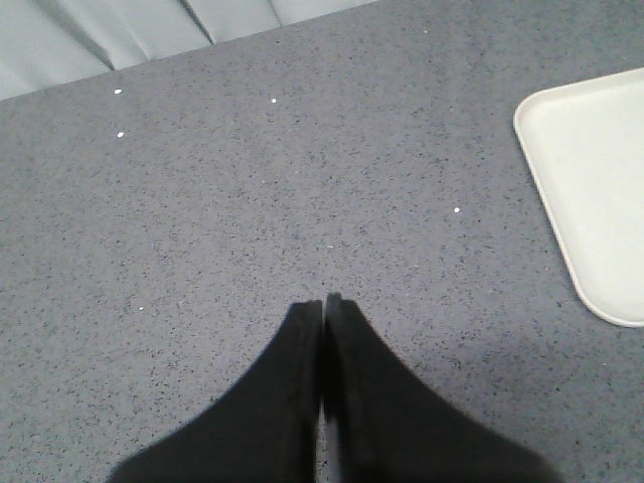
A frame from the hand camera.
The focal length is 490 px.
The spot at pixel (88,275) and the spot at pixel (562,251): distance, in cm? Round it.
43
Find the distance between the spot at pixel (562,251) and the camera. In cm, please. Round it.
37
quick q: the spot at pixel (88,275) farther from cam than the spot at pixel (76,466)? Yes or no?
yes
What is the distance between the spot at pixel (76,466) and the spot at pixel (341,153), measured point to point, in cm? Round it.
35
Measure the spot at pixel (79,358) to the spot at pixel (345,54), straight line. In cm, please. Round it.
41
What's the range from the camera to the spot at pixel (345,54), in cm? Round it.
56
